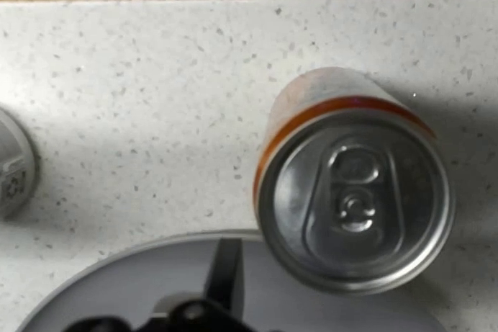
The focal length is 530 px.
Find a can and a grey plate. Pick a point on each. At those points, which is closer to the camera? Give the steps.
Can: at (352, 194), depth ≈ 14.4 cm
Grey plate: at (375, 331), depth ≈ 27.4 cm
Comparison: 14.4 < 27.4
Answer: can
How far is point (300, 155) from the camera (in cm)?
14.2
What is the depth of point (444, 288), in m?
0.270
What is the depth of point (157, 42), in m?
0.232
